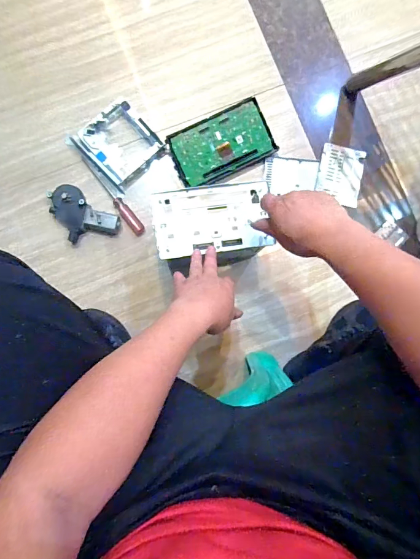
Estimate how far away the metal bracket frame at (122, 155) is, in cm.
74.5
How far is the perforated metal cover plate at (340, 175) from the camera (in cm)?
76.0
